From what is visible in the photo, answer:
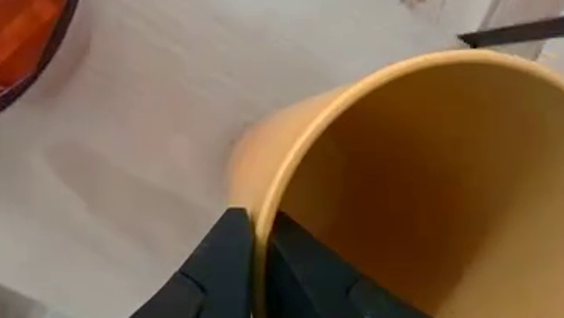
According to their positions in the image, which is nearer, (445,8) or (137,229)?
(137,229)

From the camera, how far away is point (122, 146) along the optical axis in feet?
0.739

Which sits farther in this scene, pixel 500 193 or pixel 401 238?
pixel 401 238

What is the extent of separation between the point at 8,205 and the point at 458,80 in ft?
0.629

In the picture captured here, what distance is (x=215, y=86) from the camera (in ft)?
0.764

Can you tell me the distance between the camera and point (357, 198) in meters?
0.181

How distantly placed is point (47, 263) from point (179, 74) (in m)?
0.106

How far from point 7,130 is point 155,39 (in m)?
0.078

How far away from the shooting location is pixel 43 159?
21.7 centimetres

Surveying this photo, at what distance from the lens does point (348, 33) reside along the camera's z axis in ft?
0.800

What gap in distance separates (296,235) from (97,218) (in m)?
0.159

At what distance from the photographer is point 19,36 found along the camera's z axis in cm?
19.8

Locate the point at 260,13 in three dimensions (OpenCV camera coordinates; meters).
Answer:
(-0.010, -0.068, 0.235)

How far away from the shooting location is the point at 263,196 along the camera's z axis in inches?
3.71

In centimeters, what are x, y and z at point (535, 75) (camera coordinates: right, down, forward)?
(4.9, -1.6, 10.6)

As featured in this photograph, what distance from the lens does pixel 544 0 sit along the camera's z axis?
0.308 metres
